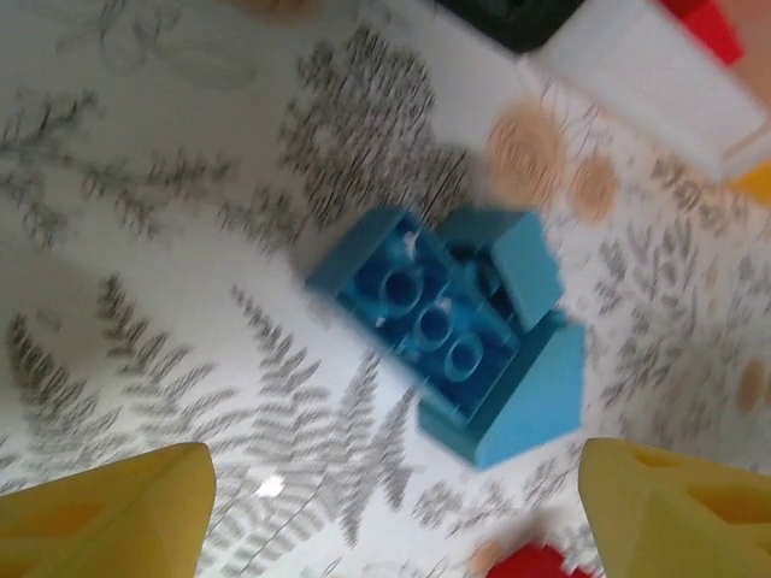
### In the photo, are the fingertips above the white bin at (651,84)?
No

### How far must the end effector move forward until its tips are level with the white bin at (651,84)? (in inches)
3.5 inches

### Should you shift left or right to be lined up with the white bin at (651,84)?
Right

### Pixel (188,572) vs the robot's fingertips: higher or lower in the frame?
Lower

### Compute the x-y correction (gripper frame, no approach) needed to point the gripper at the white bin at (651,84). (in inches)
Right: 3.1 inches, up: 2.6 inches

